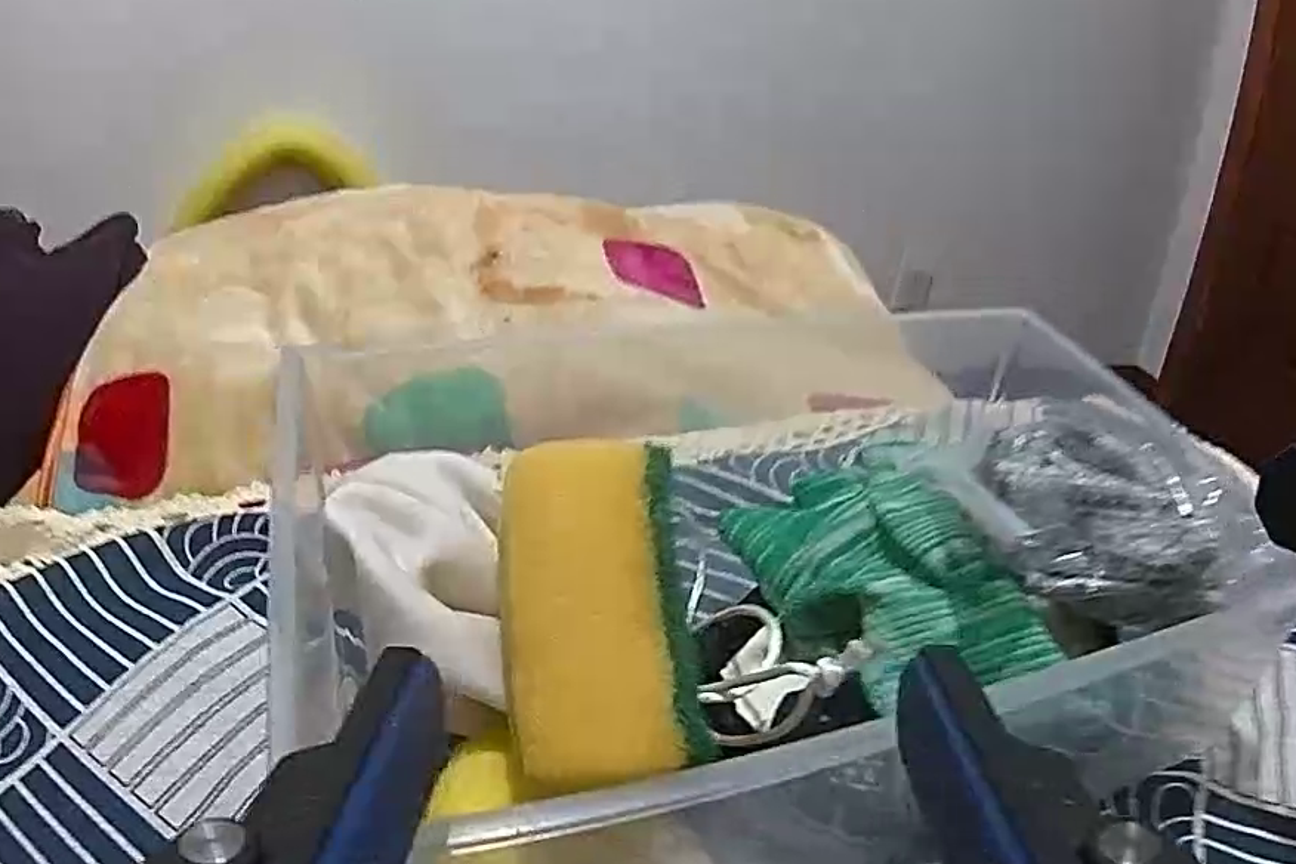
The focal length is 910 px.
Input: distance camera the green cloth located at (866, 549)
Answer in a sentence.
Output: I'd estimate 23.4 cm.
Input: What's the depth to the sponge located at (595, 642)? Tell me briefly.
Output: 14.5 cm or so.
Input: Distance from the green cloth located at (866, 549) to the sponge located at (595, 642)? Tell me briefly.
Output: 10.9 cm
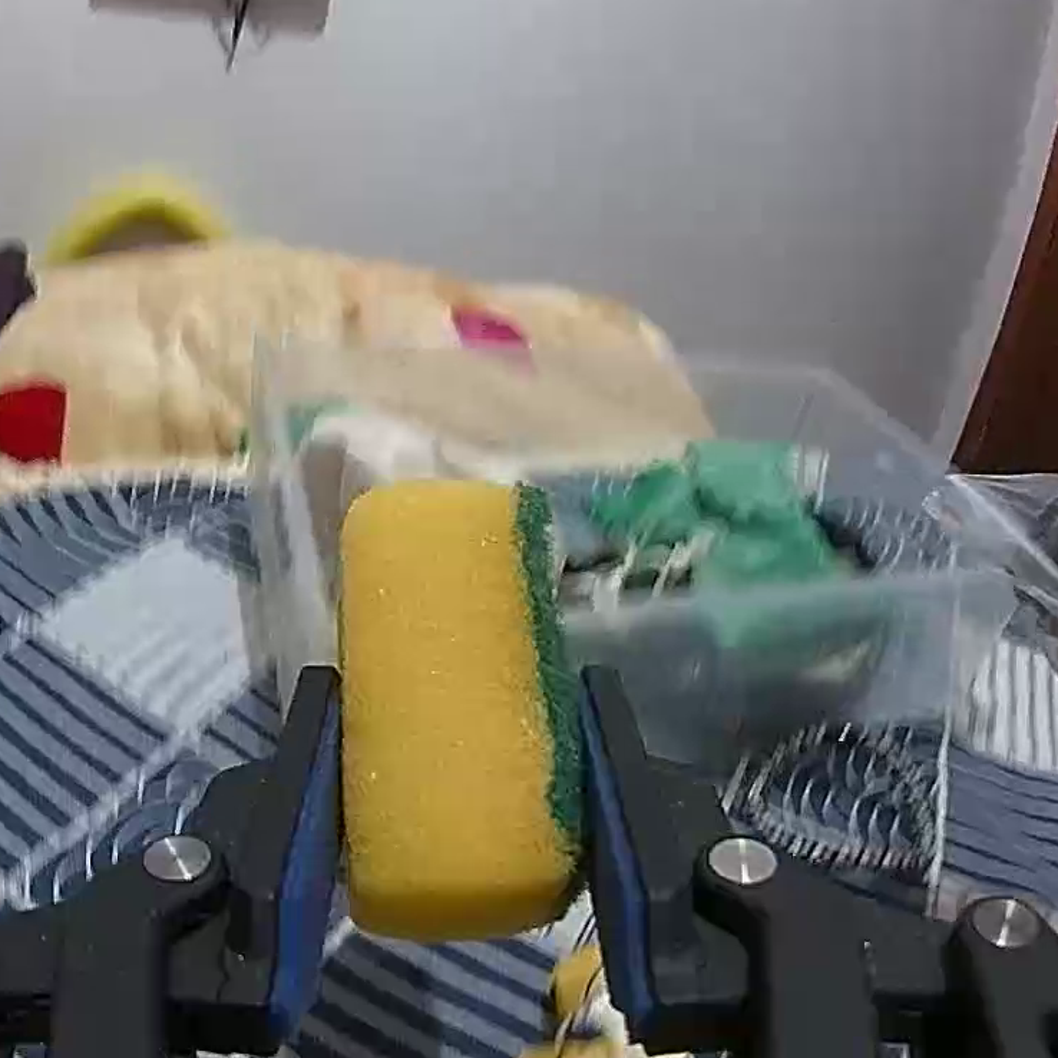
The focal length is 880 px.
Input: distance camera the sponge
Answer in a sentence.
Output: I'd estimate 10.9 cm.
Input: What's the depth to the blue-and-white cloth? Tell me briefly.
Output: 24.5 cm or so.
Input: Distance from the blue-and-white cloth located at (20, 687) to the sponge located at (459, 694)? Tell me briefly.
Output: 19.8 cm
